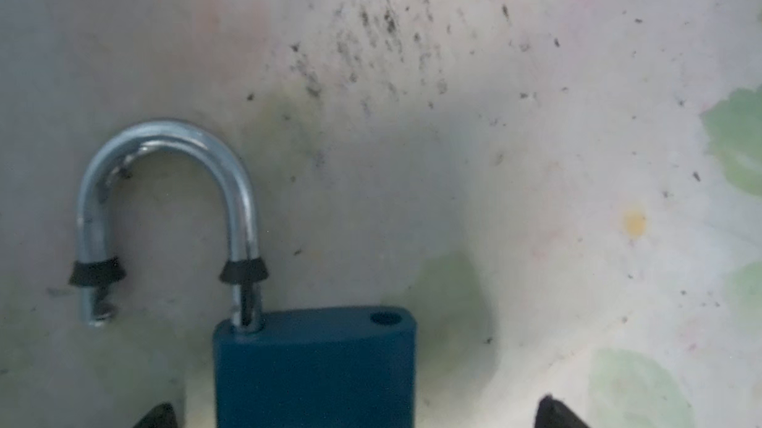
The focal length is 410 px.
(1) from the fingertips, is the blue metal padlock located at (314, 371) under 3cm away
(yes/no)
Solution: yes
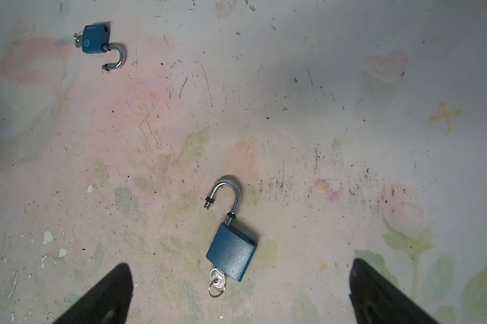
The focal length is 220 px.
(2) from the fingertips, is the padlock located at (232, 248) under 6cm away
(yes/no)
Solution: no
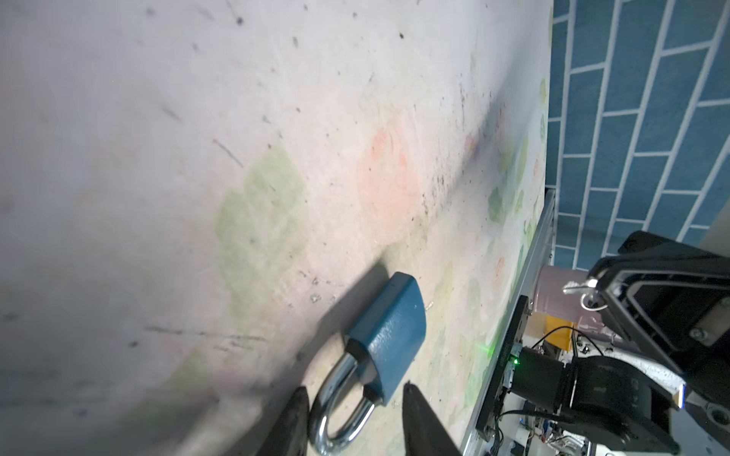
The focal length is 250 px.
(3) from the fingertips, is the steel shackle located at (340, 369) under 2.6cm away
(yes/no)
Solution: yes
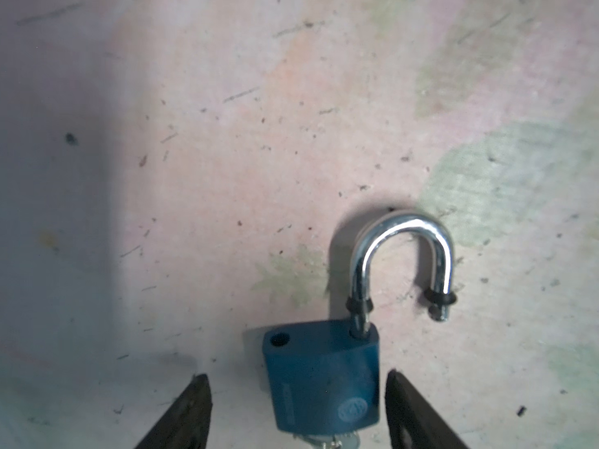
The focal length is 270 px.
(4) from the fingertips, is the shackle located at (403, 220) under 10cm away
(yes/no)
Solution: yes
